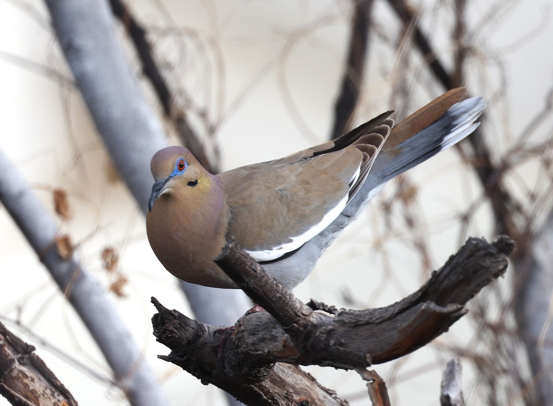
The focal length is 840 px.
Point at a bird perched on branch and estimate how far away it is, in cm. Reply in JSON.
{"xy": [290, 193], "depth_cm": 59.0}
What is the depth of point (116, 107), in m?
0.673
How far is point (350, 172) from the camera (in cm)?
60.8
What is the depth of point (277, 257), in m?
0.576
